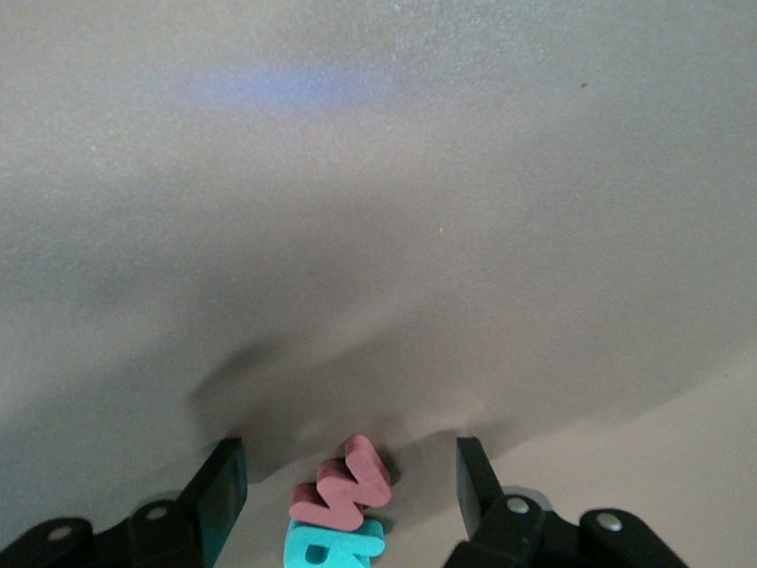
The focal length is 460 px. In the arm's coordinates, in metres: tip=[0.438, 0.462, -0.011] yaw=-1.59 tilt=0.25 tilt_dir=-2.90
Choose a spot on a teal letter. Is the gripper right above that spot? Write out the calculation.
Teal letter: at (334, 542)
Spot straight below the gripper: (351, 452)
Error right in the picture ~ -0.007 m
Error up in the picture ~ -0.026 m
Picture right, in the arm's axes = (cos(yaw), sin(yaw)) = (cos(-1.59), sin(-1.59)) = (-0.019, -1.000)
Picture up, in the arm's axes = (-sin(yaw), cos(yaw)) = (1.000, -0.019)
Move = error right * picture right + error up * picture up = -0.007 * (-0.019, -1.000) + (-0.026) * (1.000, -0.019) = (-0.026, 0.007) m
Target = tip + move = (0.438, 0.462) + (-0.026, 0.007) = (0.412, 0.469) m
Length of the move = sqrt((-0.026)**2 + 0.007**2) = 0.027 m
Lined up (within 0.02 m)? 0.027 >= 0.02, so no
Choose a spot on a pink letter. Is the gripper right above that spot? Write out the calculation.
Pink letter: at (343, 489)
Spot straight below the gripper: (351, 452)
Error right in the picture ~ -0.003 m
Error up in the picture ~ -0.002 m
Picture right, in the arm's axes = (cos(yaw), sin(yaw)) = (cos(-1.59), sin(-1.59)) = (-0.019, -1.000)
Picture up, in the arm's axes = (-sin(yaw), cos(yaw)) = (1.000, -0.019)
Move = error right * picture right + error up * picture up = -0.003 * (-0.019, -1.000) + (-0.002) * (1.000, -0.019) = (-0.002, 0.003) m
Target = tip + move = (0.438, 0.462) + (-0.002, 0.003) = (0.436, 0.465) m
Length of the move = sqrt((-0.002)**2 + 0.003**2) = 0.004 m
Lined up (within 0.02 m)? 0.004 < 0.02, so yes
